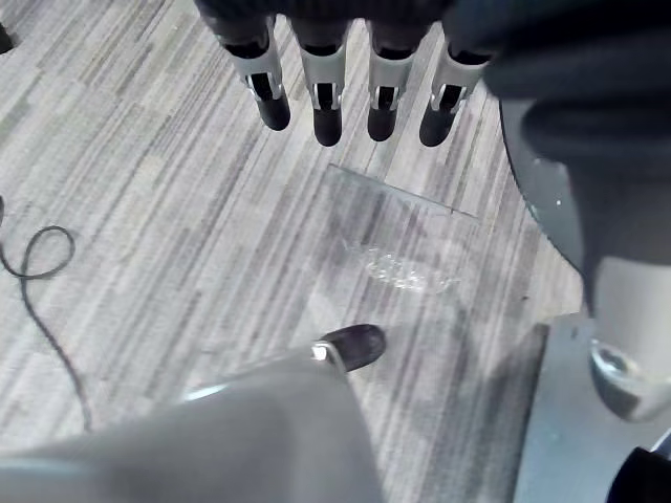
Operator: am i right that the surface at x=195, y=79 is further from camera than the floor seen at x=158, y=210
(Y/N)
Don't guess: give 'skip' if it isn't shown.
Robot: Y
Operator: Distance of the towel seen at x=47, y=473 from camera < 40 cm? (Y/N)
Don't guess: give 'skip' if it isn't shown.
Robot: skip
